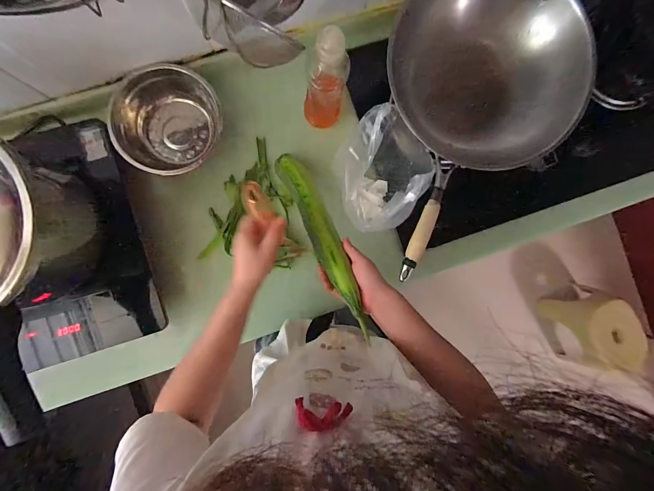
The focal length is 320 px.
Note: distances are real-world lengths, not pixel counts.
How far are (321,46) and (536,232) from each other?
161.6 centimetres

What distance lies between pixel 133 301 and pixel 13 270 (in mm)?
386

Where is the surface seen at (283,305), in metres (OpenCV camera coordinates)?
(-0.140, 0.191, 1.009)

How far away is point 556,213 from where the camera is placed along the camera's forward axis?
1.520m

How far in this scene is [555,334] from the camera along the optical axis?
163.2cm

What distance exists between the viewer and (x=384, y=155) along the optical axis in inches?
24.52

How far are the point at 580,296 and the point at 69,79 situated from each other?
2036mm

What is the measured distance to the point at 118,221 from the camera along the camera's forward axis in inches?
26.45

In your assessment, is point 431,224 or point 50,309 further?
point 50,309

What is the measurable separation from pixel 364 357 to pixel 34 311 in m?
0.573

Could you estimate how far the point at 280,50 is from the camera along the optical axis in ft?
1.458

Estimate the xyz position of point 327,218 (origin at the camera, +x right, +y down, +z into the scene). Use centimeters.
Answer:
(0.1, -4.4, 51.7)

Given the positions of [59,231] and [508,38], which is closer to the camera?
[508,38]

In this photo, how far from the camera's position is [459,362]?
439mm

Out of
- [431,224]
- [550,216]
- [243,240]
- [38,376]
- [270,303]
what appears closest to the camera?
[243,240]

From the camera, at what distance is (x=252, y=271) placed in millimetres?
429

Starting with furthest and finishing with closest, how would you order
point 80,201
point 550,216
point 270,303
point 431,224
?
point 550,216
point 270,303
point 80,201
point 431,224

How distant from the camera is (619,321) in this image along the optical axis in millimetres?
1443

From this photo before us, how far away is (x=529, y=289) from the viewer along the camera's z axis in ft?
5.503

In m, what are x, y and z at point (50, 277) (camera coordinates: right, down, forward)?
(-0.495, 0.057, 0.564)

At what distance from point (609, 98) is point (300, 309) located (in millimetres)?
951

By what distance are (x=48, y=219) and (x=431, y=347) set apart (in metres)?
0.668
